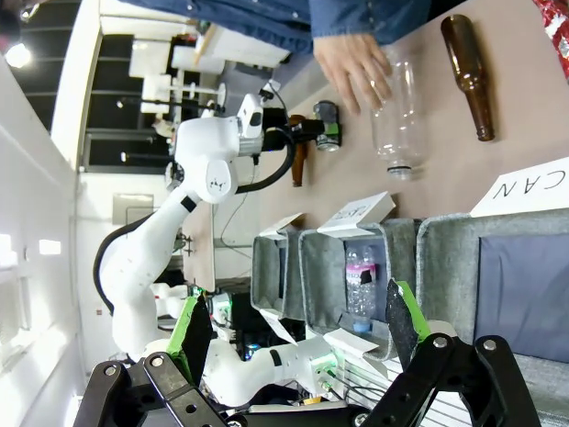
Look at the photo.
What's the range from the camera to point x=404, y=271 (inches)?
18.5
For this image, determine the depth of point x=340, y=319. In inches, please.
26.3
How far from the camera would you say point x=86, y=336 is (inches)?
151.3
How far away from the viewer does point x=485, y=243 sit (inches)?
15.8
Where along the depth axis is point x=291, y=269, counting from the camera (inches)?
29.9
